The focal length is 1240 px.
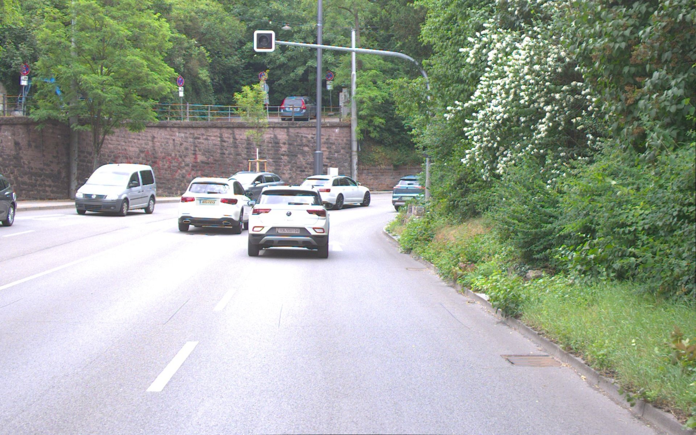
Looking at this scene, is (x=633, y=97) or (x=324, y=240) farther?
(x=324, y=240)

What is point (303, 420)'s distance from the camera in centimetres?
850

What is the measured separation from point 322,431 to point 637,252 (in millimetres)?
6260

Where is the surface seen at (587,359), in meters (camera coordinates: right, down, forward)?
(2.14, 1.29, 10.98)

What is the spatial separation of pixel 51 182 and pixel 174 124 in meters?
9.95

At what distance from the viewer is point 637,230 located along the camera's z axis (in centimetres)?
1311

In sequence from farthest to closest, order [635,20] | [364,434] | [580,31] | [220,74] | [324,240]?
[220,74] → [324,240] → [580,31] → [635,20] → [364,434]

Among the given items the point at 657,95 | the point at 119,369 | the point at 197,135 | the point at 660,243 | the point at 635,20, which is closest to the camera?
the point at 119,369

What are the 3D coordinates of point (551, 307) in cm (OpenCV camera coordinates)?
(227, 104, 1374)

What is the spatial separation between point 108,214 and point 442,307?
28.7 meters

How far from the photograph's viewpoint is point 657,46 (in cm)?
1345

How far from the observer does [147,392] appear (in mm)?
9629

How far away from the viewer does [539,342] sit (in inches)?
514

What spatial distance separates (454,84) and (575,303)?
13.8m

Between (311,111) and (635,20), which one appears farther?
(311,111)

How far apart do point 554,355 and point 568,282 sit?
3.59 metres

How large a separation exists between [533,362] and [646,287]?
2.32m

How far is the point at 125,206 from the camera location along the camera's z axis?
43.7 meters

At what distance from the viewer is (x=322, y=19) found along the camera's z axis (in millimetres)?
75057

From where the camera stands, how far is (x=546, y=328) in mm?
13006

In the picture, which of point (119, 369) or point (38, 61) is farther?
point (38, 61)

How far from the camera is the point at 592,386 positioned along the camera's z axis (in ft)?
33.5

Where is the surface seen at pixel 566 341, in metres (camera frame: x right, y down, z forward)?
(2.12, 1.23, 11.95)
